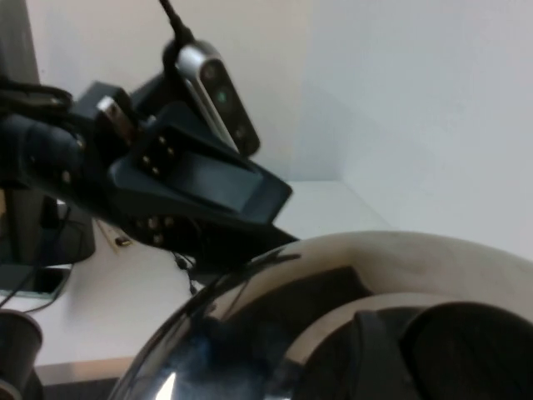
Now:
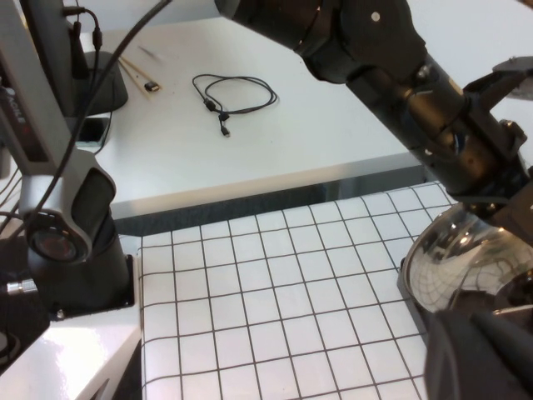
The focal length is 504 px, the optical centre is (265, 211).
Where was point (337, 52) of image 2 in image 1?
moved
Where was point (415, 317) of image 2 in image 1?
out of view
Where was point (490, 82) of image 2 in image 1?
moved
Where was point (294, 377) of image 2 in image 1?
out of view
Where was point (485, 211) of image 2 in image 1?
moved
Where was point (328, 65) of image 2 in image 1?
moved
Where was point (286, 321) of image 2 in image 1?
out of view
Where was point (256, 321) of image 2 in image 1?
out of view
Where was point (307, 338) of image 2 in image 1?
out of view
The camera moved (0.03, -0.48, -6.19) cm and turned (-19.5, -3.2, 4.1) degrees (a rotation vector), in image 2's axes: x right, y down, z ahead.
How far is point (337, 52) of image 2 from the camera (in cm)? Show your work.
Match in image 1: it moved, so can't triangulate
Depth ≈ 33.4 cm
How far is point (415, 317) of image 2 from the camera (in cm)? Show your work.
Match in image 1: out of view, so can't triangulate
Depth ≈ 58.2 cm
